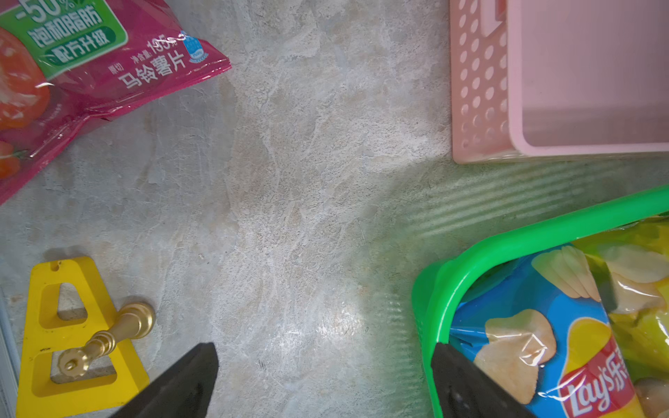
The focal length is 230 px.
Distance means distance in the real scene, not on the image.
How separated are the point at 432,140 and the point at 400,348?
0.662 ft

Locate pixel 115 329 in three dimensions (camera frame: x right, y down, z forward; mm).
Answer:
(-164, 82, 182)

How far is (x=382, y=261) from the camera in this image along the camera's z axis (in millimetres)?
236

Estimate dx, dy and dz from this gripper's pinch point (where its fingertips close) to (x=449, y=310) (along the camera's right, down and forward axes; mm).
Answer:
(76, 4, 49)

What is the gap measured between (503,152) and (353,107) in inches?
5.12

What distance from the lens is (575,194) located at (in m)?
0.255

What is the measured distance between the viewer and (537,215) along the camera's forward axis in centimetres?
25.1

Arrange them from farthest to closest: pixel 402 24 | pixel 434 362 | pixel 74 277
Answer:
pixel 402 24, pixel 74 277, pixel 434 362

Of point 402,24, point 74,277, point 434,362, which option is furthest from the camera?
point 402,24

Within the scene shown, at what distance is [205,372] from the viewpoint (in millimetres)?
85

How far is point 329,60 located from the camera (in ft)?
0.736

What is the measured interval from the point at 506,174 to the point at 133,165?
0.363m

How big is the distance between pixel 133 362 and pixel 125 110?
0.657 feet

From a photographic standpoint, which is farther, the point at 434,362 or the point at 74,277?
the point at 74,277

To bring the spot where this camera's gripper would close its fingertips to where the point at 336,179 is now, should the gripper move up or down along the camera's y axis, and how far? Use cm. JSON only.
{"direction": "up", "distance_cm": 8.4}

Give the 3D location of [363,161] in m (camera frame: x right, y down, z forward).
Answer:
(0.037, -0.051, 0.231)

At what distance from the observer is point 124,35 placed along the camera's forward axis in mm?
150

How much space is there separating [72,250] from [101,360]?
95 mm

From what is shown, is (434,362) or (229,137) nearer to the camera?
(434,362)

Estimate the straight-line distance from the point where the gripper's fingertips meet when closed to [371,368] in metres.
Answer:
0.178

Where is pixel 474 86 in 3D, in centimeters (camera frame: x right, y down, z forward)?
(12.5, -10.3, 19.8)

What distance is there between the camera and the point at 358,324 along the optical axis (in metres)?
0.236

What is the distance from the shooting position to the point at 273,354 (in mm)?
228

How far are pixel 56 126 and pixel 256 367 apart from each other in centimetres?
23.9

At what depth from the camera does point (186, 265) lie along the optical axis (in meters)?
0.217

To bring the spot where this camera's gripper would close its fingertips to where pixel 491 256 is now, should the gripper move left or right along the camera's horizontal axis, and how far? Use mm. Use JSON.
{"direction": "right", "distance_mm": 101}
